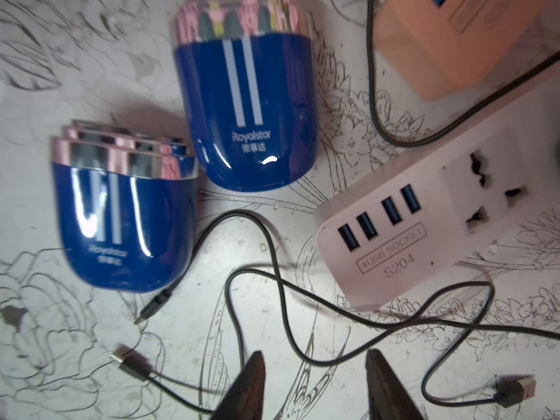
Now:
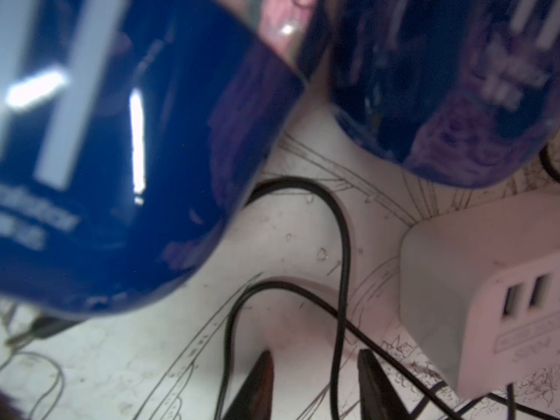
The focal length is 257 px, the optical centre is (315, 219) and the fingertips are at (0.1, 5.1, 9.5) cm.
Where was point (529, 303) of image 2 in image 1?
[365, 234]
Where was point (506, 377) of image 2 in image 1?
[391, 290]
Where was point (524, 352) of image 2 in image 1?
[393, 269]
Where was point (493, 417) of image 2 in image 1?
[504, 354]
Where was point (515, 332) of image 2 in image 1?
[369, 256]
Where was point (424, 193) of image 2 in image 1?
[309, 190]
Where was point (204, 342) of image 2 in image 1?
[220, 315]
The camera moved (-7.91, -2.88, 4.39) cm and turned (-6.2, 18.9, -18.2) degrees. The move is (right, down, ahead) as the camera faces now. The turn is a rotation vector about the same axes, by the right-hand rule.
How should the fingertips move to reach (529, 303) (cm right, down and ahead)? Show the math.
In image 1: (365, 234)
Lens distortion: small
Without the rotation = (365, 234) rotated by (6.2, -18.9, 18.2) degrees = (278, 208)
Parallax in x = 278 - 529 = -251 px
Pixels from centre = 278 - 315 = -37 px
Depth = (focal length * move right - pixels from centre * move ahead) / parallax = (257 * (-7.91) - (-37) * 4.39) / (-251) = (-2032.87 - (-162.43)) / (-251) = -1870.44 / (-251) = 7.5 cm
Right of the camera = (x - centre x) * depth / focal length = (529 - 315) * 7.5 / 257 = 6.2 cm
Down from the camera = (y - centre y) * depth / focal length = (303 - 219) * 7.5 / 257 = 2.5 cm
Offset = (right, down, depth) - fingertips = (6.2, 2.5, 7.5) - (0.1, 5.1, 9.5) = (6.1, -2.6, -2.0) cm
Between the fingers? no
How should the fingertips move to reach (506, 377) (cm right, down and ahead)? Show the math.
In image 1: (391, 290)
Lens distortion: small
Without the rotation = (391, 290) rotated by (6.2, -18.9, 18.2) degrees = (285, 265)
Parallax in x = 285 - 506 = -221 px
Pixels from centre = 285 - 315 = -30 px
Depth = (focal length * move right - pixels from centre * move ahead) / parallax = (257 * (-7.91) - (-30) * 4.39) / (-221) = (-2032.87 - (-131.7)) / (-221) = -1901.17 / (-221) = 8.6 cm
Right of the camera: about 6.4 cm
Down from the camera: about 4.9 cm
Offset = (right, down, depth) - fingertips = (6.4, 4.9, 8.6) - (0.1, 5.1, 9.5) = (6.3, -0.2, -0.9) cm
Between the fingers? no
